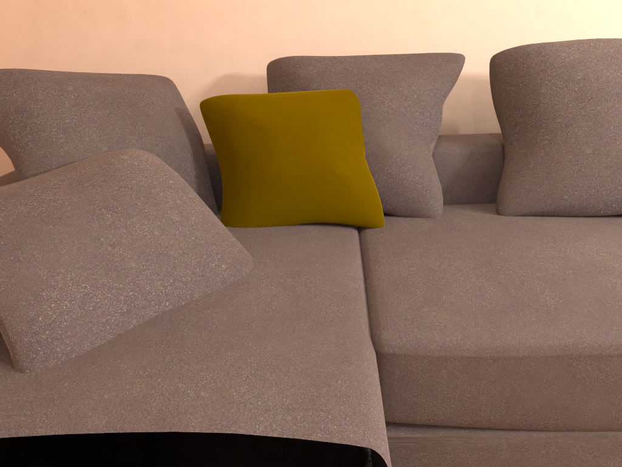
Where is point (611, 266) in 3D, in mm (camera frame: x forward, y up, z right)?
(1378, -85, 770)

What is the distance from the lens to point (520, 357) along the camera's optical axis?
1147 mm

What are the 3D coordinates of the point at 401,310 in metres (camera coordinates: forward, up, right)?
(1.27, -0.18, 0.21)

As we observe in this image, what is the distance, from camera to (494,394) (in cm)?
118

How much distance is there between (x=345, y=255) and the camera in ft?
5.21

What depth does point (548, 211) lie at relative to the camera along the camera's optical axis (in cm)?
180

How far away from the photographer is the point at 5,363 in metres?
1.08

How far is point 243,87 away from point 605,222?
1544mm

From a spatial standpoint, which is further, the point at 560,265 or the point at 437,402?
the point at 560,265

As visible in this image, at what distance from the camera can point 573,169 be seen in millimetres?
1747

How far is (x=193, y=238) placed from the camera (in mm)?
1341

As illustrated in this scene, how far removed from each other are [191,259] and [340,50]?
1.39 meters

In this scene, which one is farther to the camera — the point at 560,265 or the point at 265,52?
the point at 265,52

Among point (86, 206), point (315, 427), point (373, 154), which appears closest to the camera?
point (315, 427)

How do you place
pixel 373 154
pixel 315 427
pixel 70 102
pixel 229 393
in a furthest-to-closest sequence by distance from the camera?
pixel 373 154 → pixel 70 102 → pixel 229 393 → pixel 315 427

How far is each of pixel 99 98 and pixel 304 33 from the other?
0.97 metres

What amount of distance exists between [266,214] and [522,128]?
36.5 inches

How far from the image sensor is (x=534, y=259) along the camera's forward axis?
1.43m

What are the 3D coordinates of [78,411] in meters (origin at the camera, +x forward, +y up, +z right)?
(0.91, -0.30, -0.40)

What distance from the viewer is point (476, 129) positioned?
2.42m

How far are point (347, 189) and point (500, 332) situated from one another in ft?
2.52

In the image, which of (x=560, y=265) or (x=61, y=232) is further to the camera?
(x=560, y=265)

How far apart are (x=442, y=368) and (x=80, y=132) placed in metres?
1.24
